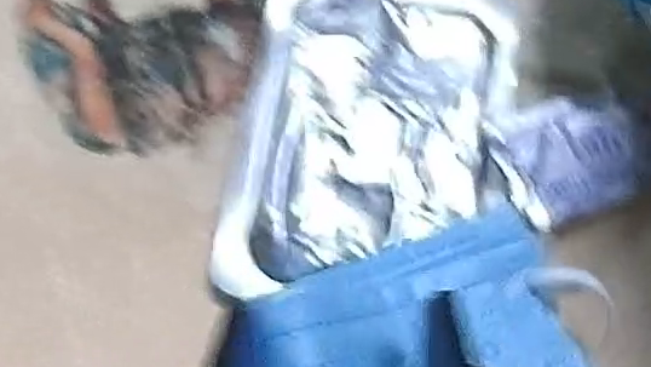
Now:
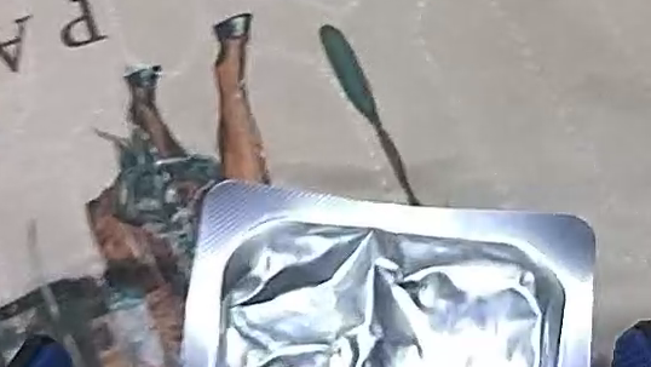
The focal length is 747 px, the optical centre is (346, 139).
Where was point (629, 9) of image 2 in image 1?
out of view
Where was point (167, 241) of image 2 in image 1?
out of view
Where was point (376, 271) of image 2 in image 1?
[386, 9]
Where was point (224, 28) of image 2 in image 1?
out of view
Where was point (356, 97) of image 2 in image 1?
out of view
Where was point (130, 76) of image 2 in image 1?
out of view
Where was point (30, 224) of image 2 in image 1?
out of view
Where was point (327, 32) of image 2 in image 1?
out of view
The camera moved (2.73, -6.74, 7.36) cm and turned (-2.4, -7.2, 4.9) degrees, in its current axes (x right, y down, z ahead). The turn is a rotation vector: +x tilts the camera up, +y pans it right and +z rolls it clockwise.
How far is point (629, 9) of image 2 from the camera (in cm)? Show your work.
Same point in image 1: out of view, so can't triangulate
Estimated depth ≈ 15.0 cm
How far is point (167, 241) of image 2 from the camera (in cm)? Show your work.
Same point in image 1: out of view, so can't triangulate
Estimated depth ≈ 13.3 cm
